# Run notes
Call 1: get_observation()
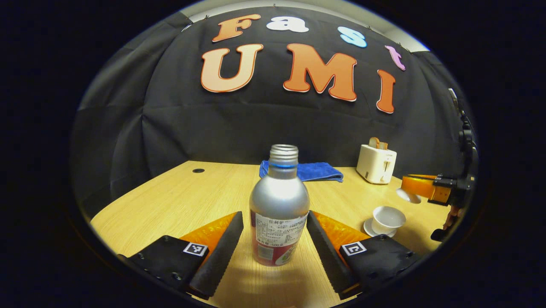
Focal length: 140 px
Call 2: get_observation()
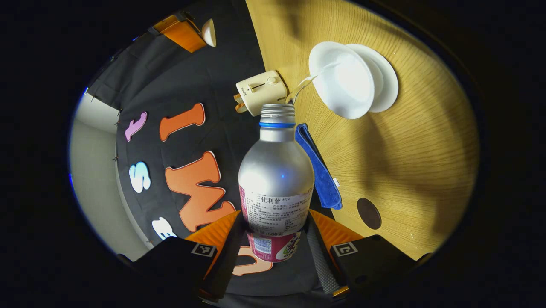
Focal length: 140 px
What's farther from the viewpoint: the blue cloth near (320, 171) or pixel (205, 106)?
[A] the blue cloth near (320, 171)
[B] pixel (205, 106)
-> [B] pixel (205, 106)
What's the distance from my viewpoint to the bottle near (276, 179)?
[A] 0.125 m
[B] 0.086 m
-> [B] 0.086 m
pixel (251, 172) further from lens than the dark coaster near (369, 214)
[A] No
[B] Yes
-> [A] No
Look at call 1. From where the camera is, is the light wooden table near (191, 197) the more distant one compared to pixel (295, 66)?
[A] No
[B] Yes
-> [A] No
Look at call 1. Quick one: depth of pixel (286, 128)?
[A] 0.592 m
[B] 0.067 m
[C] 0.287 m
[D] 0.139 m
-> [A] 0.592 m
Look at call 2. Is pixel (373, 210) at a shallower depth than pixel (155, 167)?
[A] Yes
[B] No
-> [A] Yes
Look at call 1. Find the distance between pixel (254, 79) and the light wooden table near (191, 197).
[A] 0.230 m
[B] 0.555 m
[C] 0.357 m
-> [B] 0.555 m
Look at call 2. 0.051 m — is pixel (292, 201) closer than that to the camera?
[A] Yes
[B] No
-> [B] No
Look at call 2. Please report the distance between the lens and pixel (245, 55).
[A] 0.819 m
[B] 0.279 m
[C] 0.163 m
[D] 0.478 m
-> [D] 0.478 m
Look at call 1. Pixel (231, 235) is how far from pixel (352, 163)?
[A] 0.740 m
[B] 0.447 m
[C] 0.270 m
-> [A] 0.740 m
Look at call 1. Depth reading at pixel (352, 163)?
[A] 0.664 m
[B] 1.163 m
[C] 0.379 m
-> [A] 0.664 m
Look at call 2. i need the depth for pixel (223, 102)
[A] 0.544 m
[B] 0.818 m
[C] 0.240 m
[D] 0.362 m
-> [A] 0.544 m
